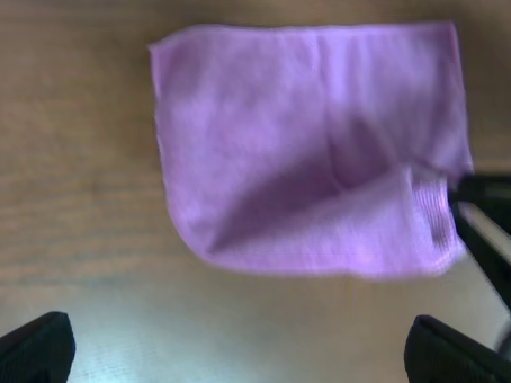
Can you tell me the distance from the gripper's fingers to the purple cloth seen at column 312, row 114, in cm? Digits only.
24.8

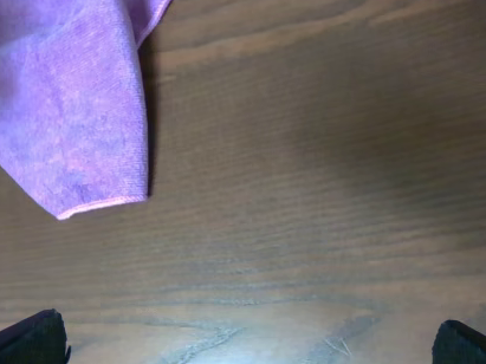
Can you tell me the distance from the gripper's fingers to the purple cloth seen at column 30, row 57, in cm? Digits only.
30.5

